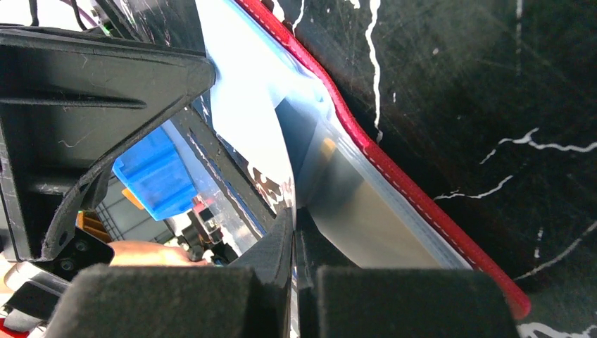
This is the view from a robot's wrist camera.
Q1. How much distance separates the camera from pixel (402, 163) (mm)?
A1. Depth: 90 mm.

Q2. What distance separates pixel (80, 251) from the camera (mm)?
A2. Looks like 197 mm.

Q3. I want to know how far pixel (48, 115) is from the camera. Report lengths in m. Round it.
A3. Maybe 0.13 m.

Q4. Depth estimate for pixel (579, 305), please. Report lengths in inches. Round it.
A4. That's 3 in.

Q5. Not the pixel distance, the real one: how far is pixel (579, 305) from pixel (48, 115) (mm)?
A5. About 189 mm.

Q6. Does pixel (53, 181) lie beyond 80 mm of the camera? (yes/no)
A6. Yes

